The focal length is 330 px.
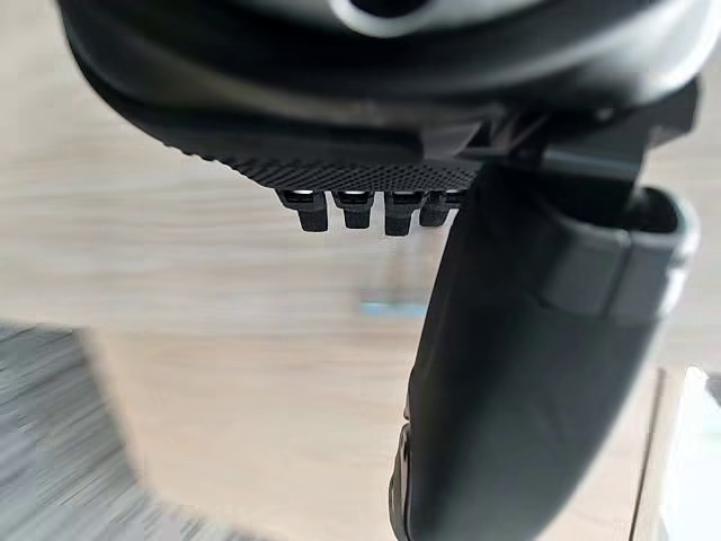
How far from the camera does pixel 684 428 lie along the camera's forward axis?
0.29 meters

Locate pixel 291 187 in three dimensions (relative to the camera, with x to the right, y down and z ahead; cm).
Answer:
(-2.5, -2.9, 9.8)

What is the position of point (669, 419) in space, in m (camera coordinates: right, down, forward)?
(0.250, 0.113, 0.283)

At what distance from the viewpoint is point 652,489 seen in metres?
0.31

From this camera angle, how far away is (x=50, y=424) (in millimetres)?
574

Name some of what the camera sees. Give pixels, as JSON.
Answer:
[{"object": "door", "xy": [192, 237]}]

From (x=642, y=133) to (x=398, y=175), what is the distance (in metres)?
0.04

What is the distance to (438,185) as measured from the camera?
0.07 m

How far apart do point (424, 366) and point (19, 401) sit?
76.6cm

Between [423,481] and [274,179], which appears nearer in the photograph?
[423,481]

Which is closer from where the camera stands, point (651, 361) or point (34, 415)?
point (651, 361)

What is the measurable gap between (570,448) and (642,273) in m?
0.03

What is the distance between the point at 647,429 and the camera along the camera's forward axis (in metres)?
0.29

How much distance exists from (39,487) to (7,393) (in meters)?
0.18

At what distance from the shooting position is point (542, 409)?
0.05 m

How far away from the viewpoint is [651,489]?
0.31 metres

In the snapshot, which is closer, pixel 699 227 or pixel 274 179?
pixel 274 179

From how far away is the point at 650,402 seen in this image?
0.929ft
